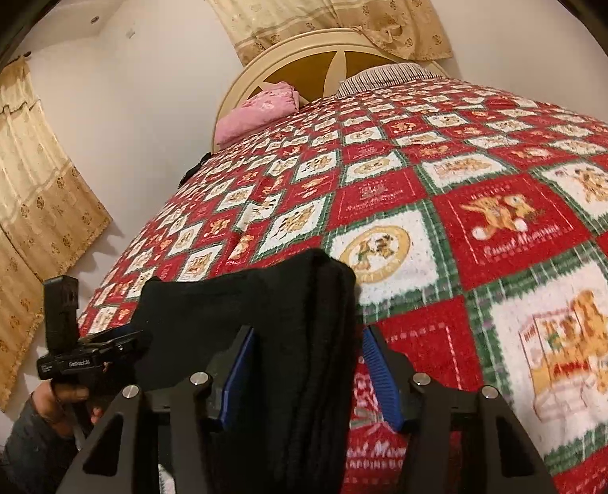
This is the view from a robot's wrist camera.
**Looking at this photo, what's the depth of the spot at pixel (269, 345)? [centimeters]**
11 cm

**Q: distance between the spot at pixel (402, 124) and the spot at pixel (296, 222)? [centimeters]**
35 cm

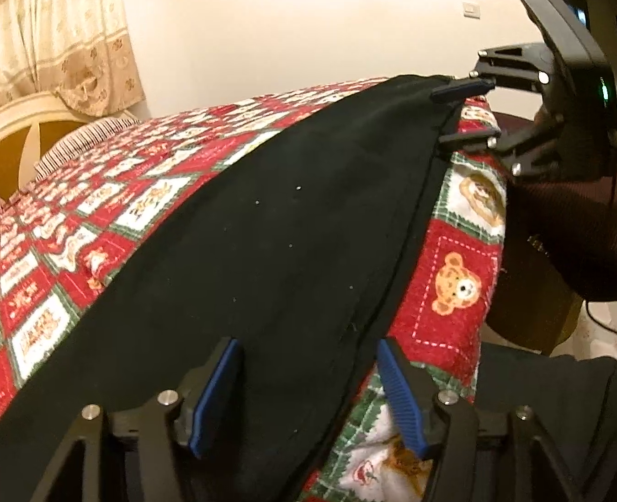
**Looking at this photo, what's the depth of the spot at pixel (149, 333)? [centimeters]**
12 cm

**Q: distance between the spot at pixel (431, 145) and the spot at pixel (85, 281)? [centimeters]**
32 cm

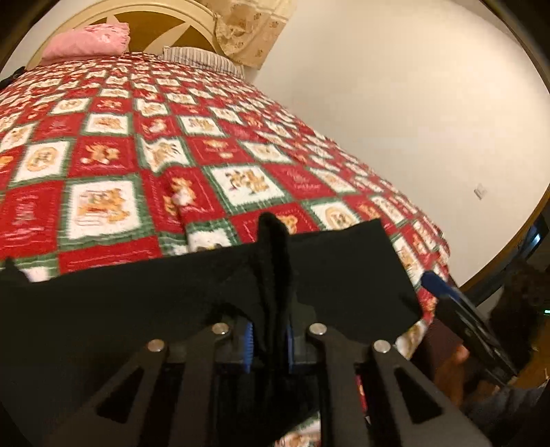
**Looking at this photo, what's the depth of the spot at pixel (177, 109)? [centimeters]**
35 cm

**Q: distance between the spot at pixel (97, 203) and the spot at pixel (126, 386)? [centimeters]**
17 cm

